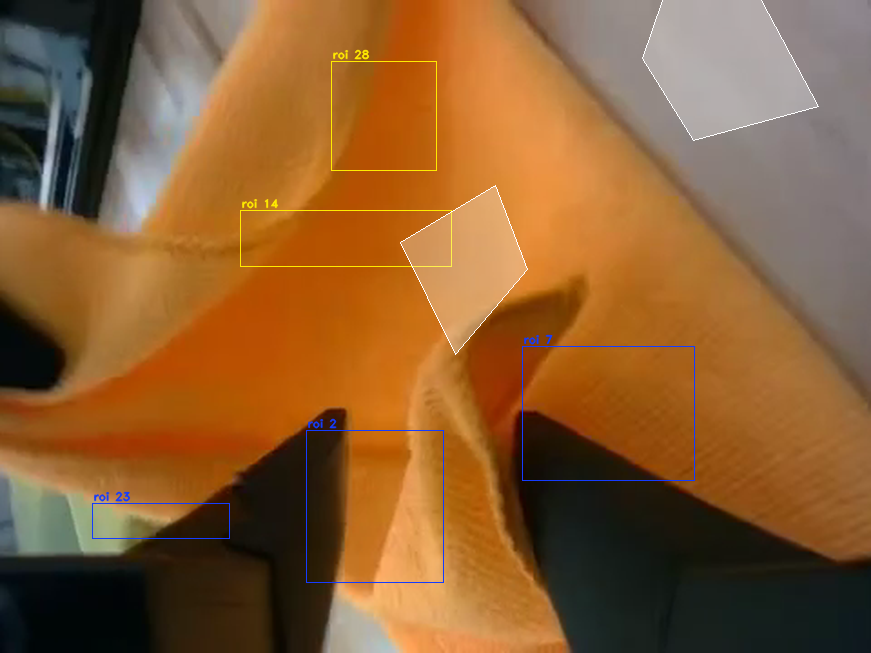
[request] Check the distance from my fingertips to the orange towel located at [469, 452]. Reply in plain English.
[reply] Something like 0.8 centimetres.
